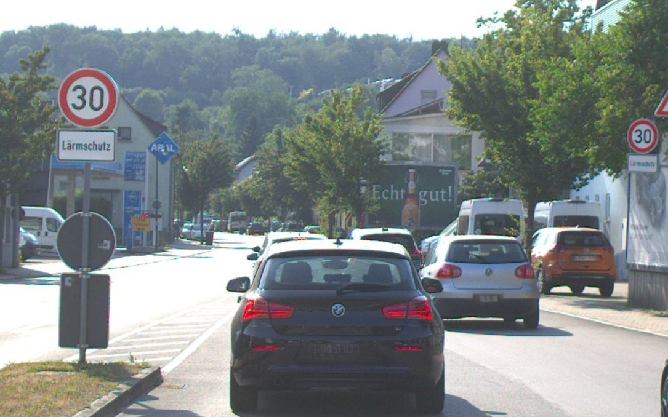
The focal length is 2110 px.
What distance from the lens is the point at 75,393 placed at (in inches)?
699

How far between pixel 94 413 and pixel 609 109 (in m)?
26.6

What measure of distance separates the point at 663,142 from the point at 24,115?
1602 inches

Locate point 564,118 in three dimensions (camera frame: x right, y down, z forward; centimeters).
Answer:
(479, -186, 4380)

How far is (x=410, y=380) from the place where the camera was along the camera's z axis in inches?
644

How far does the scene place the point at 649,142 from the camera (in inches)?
1459

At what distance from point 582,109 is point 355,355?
25.9 metres

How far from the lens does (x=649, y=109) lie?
39.7 metres

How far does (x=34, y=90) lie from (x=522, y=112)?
29.0 metres

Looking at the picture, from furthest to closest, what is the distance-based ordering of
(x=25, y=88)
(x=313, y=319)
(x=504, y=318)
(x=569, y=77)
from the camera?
1. (x=25, y=88)
2. (x=569, y=77)
3. (x=504, y=318)
4. (x=313, y=319)

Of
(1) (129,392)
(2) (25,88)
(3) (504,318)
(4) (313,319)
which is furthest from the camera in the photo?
(2) (25,88)

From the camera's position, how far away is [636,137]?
42773mm

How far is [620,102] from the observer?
1559 inches

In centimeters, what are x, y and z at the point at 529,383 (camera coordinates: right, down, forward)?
(199, 177, 2145)

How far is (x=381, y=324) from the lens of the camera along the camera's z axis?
16.4 metres

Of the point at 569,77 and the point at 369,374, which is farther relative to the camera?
the point at 569,77

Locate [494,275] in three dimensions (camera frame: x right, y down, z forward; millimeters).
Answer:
(2457, 1021, 32206)

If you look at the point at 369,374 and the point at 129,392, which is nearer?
the point at 369,374

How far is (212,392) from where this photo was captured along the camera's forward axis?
20138 millimetres

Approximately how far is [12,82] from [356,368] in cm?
5851

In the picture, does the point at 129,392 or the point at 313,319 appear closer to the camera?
the point at 313,319

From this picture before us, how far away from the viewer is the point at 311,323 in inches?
649

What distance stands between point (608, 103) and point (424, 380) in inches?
1012
